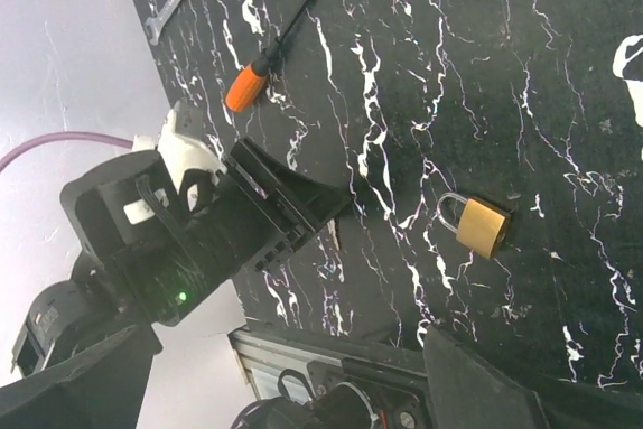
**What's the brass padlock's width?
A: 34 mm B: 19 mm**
A

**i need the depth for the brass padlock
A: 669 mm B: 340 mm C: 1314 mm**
B

